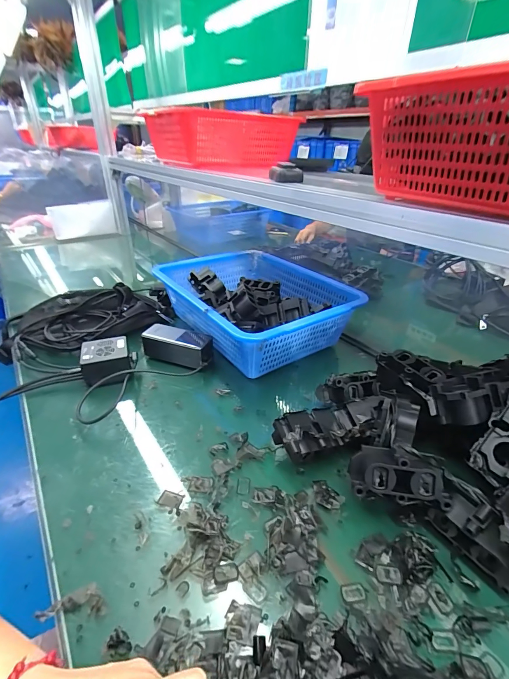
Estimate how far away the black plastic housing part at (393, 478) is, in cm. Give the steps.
Opposite edges: (348, 468), (443, 482)
True size ≈ 10.7 cm
Size in the image = √((443 − 348)² + (482 − 468)²) = 96 px
Focal length ≈ 330 px
Depth = focal length × true size / size in the image = 330 × 10.7 / 96 = 36.8 cm
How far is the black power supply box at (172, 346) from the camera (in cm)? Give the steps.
Opposite edges: (141, 337), (213, 354)
True size ≈ 14.2 cm
Size in the image = √((213 − 141)² + (354 − 337)²) = 74 px
Depth = focal length × true size / size in the image = 330 × 14.2 / 74 = 63.3 cm
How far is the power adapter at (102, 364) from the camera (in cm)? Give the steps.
Opposite edges: (80, 368), (130, 357)
True size ≈ 9.1 cm
Size in the image = √((130 − 80)² + (368 − 357)²) = 51 px
Depth = focal length × true size / size in the image = 330 × 9.1 / 51 = 58.9 cm
